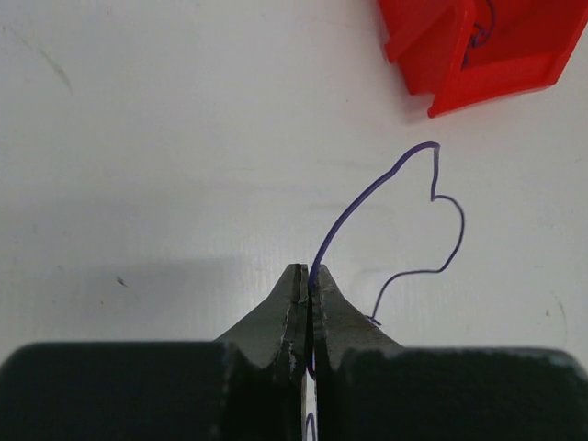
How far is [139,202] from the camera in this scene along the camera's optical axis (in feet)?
0.739

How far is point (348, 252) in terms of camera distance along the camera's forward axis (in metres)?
0.256

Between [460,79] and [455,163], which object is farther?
[455,163]

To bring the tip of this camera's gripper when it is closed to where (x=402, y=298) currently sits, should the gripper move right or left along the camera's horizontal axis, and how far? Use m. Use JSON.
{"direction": "right", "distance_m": 0.066}

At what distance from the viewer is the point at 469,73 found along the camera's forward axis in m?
0.248

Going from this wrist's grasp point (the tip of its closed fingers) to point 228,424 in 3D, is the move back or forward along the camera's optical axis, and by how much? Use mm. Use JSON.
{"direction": "back", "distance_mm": 114}

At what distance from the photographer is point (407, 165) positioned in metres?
0.278

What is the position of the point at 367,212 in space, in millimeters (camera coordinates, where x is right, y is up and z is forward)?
(49, 5, 264)

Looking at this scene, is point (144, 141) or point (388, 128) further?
point (388, 128)

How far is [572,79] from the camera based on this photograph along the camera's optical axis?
342mm

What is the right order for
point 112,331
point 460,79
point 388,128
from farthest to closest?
point 388,128 → point 460,79 → point 112,331

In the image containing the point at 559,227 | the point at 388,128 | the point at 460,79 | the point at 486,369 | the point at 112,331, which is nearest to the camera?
the point at 486,369

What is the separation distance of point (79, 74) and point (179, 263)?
4.65 inches

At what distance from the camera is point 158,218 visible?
22.7 centimetres

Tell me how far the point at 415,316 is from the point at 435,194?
8.7 centimetres

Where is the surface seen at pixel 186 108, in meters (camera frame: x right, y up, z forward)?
(-0.063, 0.066, 0.240)

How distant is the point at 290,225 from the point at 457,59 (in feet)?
0.459

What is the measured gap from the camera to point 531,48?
287 millimetres

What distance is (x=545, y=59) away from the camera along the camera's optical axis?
270 mm

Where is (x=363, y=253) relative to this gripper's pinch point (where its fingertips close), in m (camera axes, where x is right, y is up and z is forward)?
(0.039, -0.001, 0.110)

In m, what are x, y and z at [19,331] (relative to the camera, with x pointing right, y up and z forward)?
(-0.135, -0.055, 0.201)

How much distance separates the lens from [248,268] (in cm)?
23.7

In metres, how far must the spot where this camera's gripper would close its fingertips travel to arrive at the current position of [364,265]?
0.116

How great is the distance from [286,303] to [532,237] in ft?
0.905

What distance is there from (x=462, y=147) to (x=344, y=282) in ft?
0.462

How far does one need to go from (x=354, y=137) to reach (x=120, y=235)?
6.18 inches

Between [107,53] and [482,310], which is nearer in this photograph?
[107,53]
